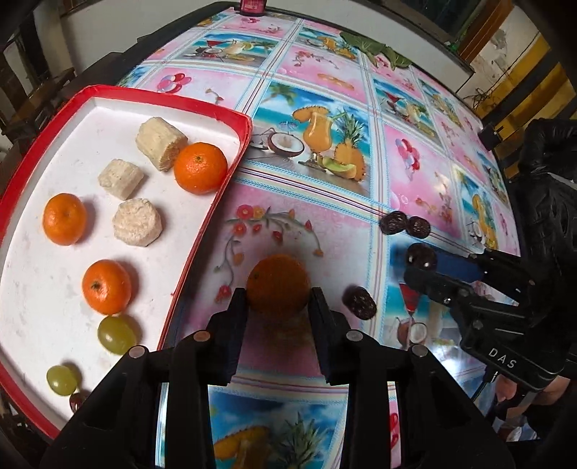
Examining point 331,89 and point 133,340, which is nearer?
point 133,340

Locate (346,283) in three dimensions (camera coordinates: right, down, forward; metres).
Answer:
(0.051, 0.035, 0.157)

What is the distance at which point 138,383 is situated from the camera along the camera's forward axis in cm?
4.8

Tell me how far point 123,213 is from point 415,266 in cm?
20.0

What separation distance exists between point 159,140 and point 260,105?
118 millimetres

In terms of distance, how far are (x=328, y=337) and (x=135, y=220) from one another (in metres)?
0.122

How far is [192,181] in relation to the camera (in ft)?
0.428

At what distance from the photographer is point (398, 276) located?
0.169m

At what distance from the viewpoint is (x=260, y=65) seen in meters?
0.225

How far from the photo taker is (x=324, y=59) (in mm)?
267

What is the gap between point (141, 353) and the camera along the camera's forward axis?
0.063 meters

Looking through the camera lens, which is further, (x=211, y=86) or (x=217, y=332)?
(x=211, y=86)

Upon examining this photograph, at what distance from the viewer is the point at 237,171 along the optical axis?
168 mm

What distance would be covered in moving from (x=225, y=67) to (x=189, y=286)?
0.837ft

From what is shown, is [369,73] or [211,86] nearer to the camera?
[211,86]

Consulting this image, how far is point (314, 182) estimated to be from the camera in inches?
7.06

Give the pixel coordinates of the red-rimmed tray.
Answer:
(213, 200)

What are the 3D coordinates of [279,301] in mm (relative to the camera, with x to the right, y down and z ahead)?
(1, 32, 107)
